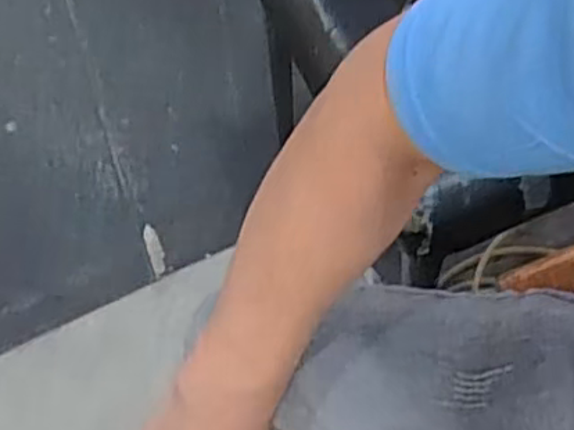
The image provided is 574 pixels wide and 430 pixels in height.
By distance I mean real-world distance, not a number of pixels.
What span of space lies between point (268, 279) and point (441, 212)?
274mm

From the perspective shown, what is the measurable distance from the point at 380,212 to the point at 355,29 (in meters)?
0.413

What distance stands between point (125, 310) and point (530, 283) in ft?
2.471

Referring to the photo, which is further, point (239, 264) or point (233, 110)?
point (233, 110)

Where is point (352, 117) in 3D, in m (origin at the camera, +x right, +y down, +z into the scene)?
(0.036, -0.053, 0.436)

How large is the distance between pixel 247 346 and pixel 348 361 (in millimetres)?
88

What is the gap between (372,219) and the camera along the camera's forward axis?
0.453 meters

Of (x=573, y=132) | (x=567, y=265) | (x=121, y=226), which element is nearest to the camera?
(x=573, y=132)

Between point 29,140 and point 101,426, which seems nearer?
point 101,426

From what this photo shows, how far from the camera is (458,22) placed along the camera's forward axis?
14.41 inches

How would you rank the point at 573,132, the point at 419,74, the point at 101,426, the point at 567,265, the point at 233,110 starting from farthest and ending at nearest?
1. the point at 233,110
2. the point at 101,426
3. the point at 567,265
4. the point at 419,74
5. the point at 573,132

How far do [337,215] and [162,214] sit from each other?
2.793 feet

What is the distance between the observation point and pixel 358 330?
554 millimetres

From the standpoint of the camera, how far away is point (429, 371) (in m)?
0.519

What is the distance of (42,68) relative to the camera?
1.421m

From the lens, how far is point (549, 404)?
470 millimetres

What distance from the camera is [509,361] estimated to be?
1.623 ft

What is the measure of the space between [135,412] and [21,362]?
17.2 centimetres

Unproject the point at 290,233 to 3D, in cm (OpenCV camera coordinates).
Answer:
(0.2, 1.0, 44.9)

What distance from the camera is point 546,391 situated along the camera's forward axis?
1.556 feet

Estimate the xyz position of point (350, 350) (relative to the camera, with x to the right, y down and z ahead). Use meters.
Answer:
(0.043, 0.091, 0.546)

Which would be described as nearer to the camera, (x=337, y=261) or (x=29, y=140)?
(x=337, y=261)

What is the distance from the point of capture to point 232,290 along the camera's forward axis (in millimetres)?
470
